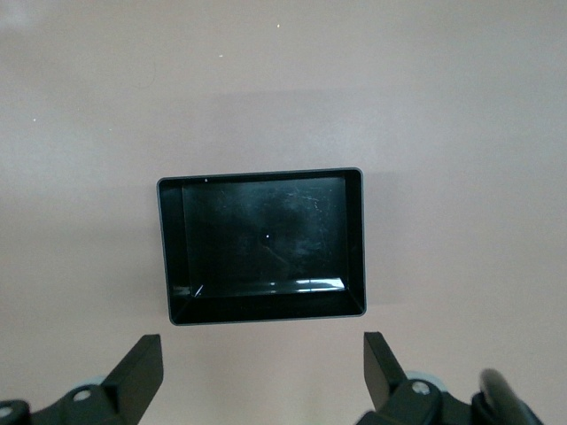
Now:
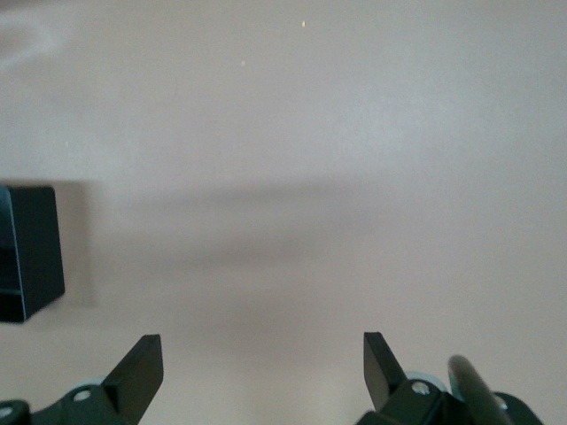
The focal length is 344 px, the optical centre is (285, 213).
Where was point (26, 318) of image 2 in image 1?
out of view
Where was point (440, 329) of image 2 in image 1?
[390, 310]
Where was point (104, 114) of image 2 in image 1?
[76, 91]
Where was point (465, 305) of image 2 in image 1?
[412, 286]
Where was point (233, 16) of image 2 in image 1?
[214, 11]
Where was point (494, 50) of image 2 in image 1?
[438, 64]
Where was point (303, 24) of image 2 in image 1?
[278, 26]
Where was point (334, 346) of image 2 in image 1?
[294, 327]
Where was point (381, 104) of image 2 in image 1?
[344, 103]
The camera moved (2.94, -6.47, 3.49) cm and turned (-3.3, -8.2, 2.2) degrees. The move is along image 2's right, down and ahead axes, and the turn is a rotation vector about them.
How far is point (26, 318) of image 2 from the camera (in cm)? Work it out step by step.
Same point in image 1: out of view, so can't triangulate
Depth by eye ≈ 56.5 cm
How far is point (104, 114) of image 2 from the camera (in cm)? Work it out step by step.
Same point in image 1: (76, 91)
Lens distortion: small
Corrected for the turn = (76, 91) rotated by (3.3, 8.2, -2.2) degrees = (130, 85)
Shift in y = 85 − 114 = -29 px
Pixels from centre = 85 − 213 = -128 px
Depth = (focal length × move down − pixels from centre × move ahead) ÷ shift = (344 × (-6.47) − (-128) × 3.49) ÷ (-29) = (-2225.68 − (-446.72)) ÷ (-29) = -1778.96 ÷ (-29) = 61.3 cm
